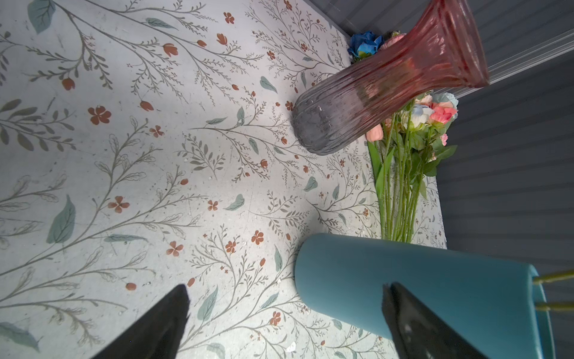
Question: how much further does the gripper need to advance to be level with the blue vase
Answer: 1.0 inches.

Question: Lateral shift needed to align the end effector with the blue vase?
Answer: Right: 5.2 inches.

